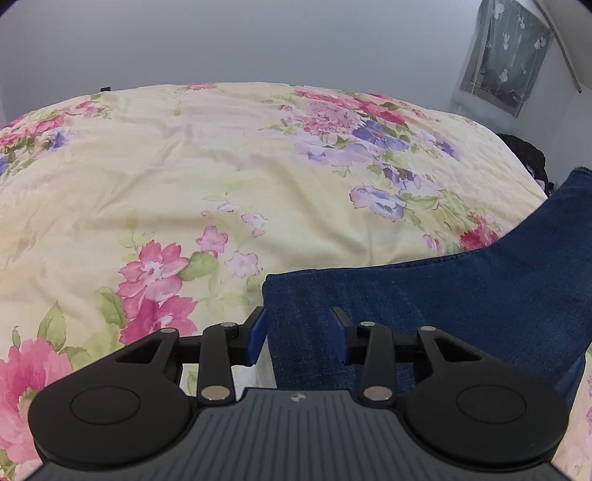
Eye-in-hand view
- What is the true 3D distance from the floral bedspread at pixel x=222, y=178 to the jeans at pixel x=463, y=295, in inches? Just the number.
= 12.3
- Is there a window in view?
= Yes, there is a small curtained window at the upper right.
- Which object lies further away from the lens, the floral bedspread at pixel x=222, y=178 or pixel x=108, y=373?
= floral bedspread at pixel x=222, y=178
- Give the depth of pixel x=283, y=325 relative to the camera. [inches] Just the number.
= 8.4
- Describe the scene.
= A black two-fingered gripper is held over a bed covered with a pale yellow sheet printed with pink and purple flowers. A dark blue garment lies across the bed in front of the gripper, extending to the right. Behind the bed is a plain grayish wall, with a small curtained window at the upper right.
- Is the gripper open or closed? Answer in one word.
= Open
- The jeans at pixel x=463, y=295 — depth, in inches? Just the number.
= 10.0
